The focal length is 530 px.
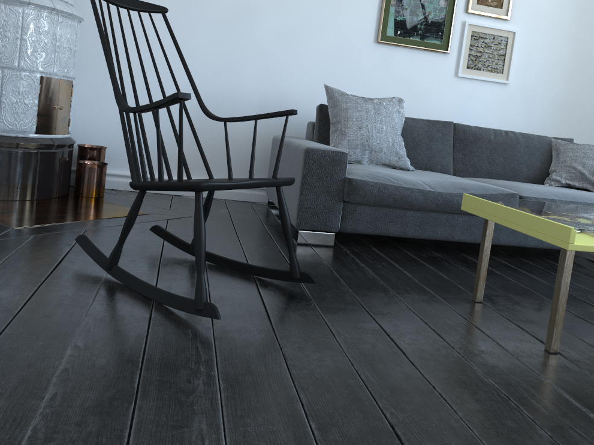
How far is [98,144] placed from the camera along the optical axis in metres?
3.40

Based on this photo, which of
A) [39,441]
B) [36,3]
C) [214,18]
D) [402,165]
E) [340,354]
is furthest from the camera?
[214,18]

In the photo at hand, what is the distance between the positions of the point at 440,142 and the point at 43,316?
8.79 feet

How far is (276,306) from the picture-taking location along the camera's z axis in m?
1.74

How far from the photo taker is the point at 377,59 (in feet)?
12.0

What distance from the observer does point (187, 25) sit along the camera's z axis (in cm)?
334

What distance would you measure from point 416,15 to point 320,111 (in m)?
1.11

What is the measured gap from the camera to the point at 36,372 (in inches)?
46.3

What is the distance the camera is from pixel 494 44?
12.5 ft

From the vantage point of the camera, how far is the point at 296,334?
1.55 m

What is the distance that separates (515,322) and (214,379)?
44.7 inches

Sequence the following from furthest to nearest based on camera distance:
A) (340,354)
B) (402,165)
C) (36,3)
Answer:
(402,165) > (36,3) > (340,354)

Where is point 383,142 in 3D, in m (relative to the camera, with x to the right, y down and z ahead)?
(0.51, -0.46, 3.03)

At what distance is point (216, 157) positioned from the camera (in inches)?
141

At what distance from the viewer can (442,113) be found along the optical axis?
12.6 feet

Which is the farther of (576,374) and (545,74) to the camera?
(545,74)

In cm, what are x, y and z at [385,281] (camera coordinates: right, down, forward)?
(36, 24, 218)

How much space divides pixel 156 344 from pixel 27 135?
6.18 ft

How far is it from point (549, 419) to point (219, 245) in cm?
152

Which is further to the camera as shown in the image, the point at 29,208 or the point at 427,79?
the point at 427,79

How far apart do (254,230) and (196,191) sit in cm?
130

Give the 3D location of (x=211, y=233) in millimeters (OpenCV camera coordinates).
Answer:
(-418, 51, 2620)

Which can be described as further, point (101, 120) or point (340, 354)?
point (101, 120)
